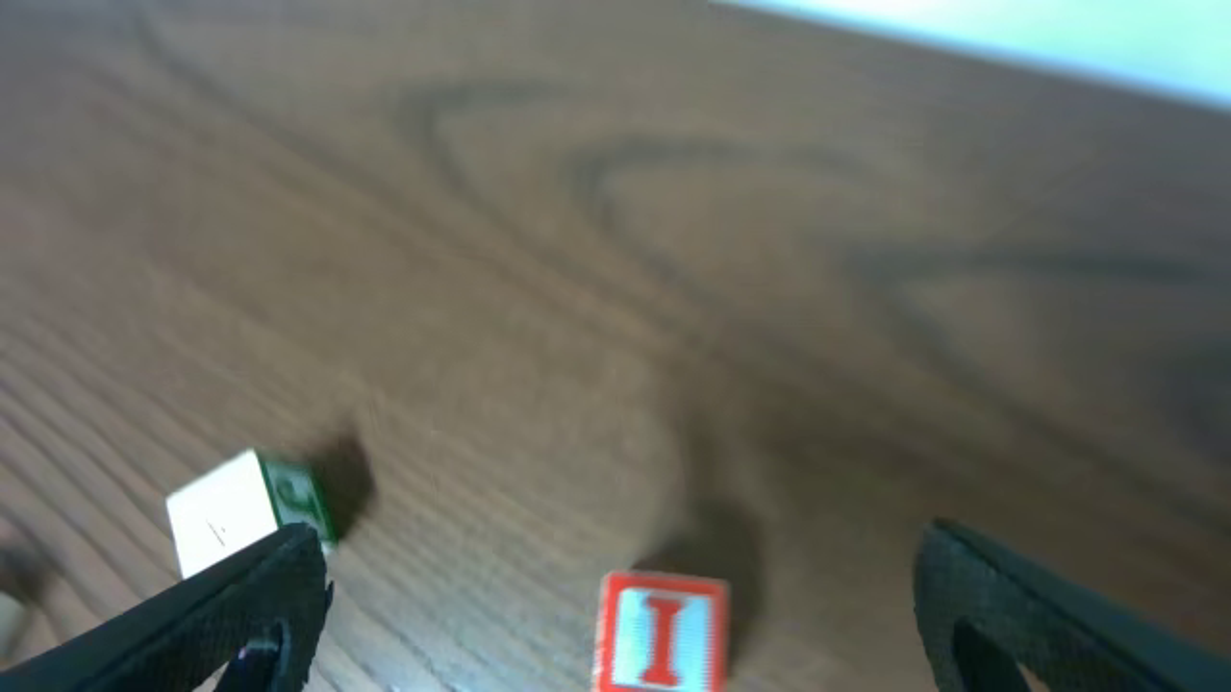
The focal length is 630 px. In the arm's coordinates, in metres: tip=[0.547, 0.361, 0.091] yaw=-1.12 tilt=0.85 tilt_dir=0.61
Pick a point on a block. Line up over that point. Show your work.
Block: at (254, 496)
Spot straight below the gripper: (657, 588)
Offset right in the image ≈ -0.118 m
Offset up in the image ≈ 0.025 m
Image right, in the arm's axes = (cos(yaw), sin(yaw)) = (cos(-1.12), sin(-1.12)) = (0.436, -0.900)
Image up, in the arm's axes = (-sin(yaw), cos(yaw)) = (0.900, 0.436)
Move = offset right × image right + offset up × image up = -0.118 × (0.436, -0.900) + 0.025 × (0.900, 0.436) = (-0.029, 0.117) m
New position = tip + move = (0.547, 0.361) + (-0.029, 0.117) = (0.518, 0.478) m
Length of the move = √((-0.029)² + 0.117²) = 0.121 m
Lined up before the move (within 0.02 m)? 0.121 ≥ 0.02, so no
